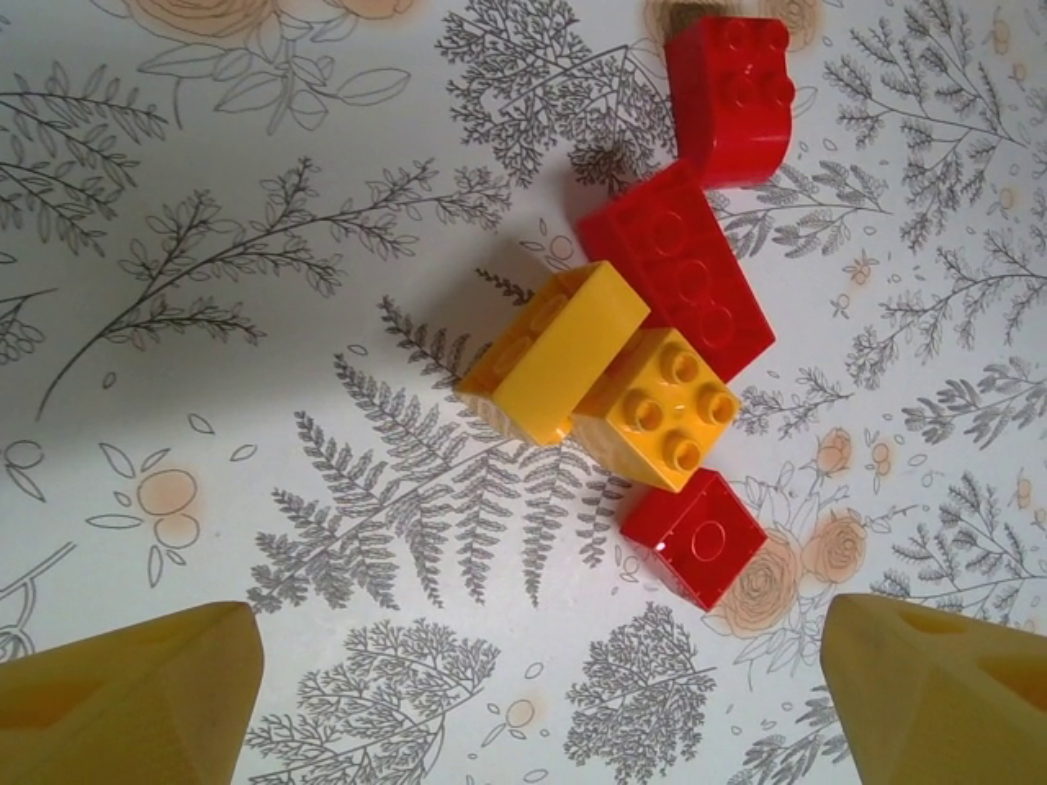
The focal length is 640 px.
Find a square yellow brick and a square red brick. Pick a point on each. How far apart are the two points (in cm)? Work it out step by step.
Square yellow brick: pixel (661, 409), depth ≈ 16.0 cm
Square red brick: pixel (732, 100), depth ≈ 19.2 cm
Gap in the image plane ≈ 9.7 cm
Depth gap = 19.2 - 16.0 = 3.2 cm
Total distance = sqrt(gap in the image plane^2 + depth gap^2) = sqrt(9.7^2 + 3.2^2) = 10.2 cm
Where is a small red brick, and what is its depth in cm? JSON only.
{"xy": [696, 537], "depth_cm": 19.2}
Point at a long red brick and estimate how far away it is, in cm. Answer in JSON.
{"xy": [678, 270], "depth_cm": 18.5}
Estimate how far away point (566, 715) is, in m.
0.204
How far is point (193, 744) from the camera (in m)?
0.077
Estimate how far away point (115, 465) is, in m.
0.150
